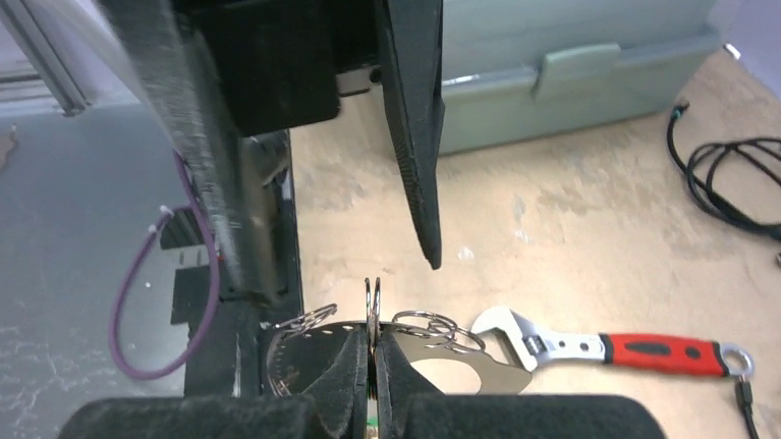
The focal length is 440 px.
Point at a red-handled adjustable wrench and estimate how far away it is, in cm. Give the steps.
Location: (666, 353)
Endpoints: (472, 331), (748, 376)
Size in the image = √((748 - 472)² + (376 - 331)²) = 280 px
Physical size ≈ 25.0 cm
Distance = focal length · physical size / size in the image = 440 · 25.0 / 280 = 39.3 cm
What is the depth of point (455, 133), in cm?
53.7
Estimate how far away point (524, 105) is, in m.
0.520
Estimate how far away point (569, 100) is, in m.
0.533
